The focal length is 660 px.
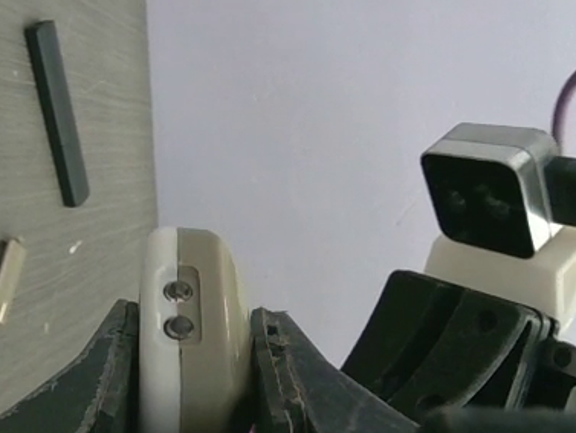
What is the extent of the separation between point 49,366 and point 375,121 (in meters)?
0.523

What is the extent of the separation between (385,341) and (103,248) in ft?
1.501

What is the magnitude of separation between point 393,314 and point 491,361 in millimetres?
40

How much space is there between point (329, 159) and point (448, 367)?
664mm

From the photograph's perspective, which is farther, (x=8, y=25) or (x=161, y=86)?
(x=161, y=86)

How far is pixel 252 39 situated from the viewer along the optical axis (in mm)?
854

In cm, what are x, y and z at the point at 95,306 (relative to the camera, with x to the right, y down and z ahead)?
(-18.3, 8.6, 60.9)

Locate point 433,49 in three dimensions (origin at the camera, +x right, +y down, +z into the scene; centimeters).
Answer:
(17.8, -20.7, 84.9)

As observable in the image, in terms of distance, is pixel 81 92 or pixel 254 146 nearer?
pixel 81 92

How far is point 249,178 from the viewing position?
34.27 inches

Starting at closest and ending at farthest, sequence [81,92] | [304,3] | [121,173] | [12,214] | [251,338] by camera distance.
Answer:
[251,338] → [12,214] → [81,92] → [121,173] → [304,3]

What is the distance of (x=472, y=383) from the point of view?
206 millimetres

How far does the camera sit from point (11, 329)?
443 mm

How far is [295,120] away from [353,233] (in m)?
0.165

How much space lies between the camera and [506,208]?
236mm

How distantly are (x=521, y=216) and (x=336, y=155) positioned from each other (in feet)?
2.090

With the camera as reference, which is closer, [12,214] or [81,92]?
[12,214]

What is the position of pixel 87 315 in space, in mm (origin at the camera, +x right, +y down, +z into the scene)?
(-185, 91, 590)

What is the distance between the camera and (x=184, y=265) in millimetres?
122

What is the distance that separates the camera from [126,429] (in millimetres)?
96

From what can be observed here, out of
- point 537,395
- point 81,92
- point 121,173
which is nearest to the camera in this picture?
point 537,395

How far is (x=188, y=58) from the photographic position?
2.814 feet

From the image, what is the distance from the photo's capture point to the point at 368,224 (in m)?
0.872
